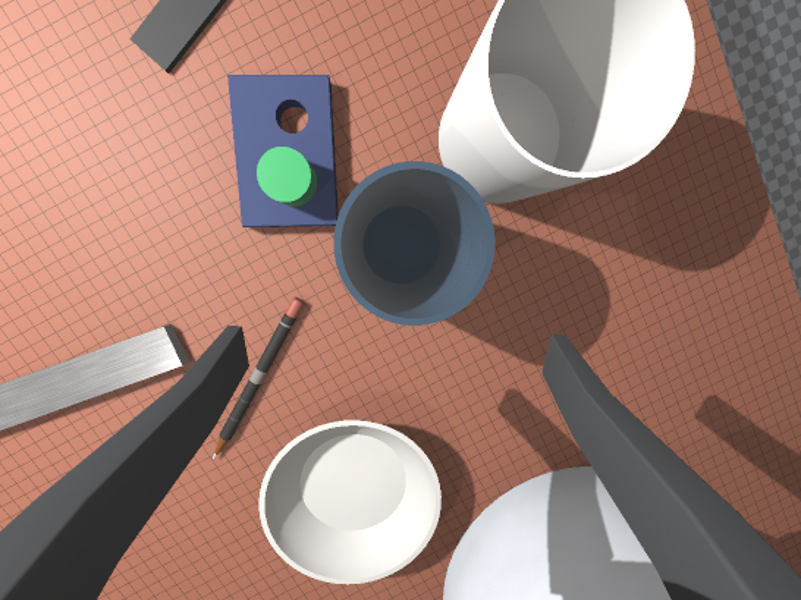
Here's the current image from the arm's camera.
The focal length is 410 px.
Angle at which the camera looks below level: 82 degrees
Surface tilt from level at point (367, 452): 0 degrees
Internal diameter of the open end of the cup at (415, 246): 6 centimetres
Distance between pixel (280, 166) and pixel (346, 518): 23 centimetres
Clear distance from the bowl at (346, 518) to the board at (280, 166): 12 centimetres
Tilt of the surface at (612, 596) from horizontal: 89 degrees
